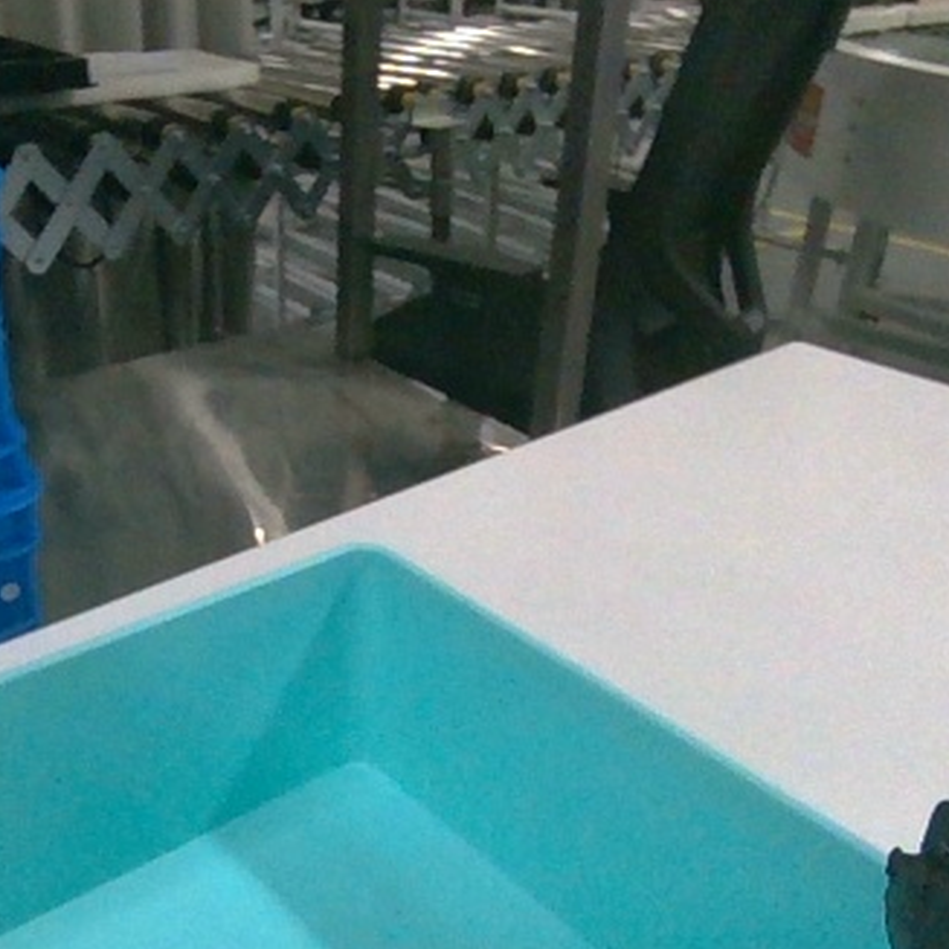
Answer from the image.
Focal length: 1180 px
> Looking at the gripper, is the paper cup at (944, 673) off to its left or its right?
Can't see any paper cup.
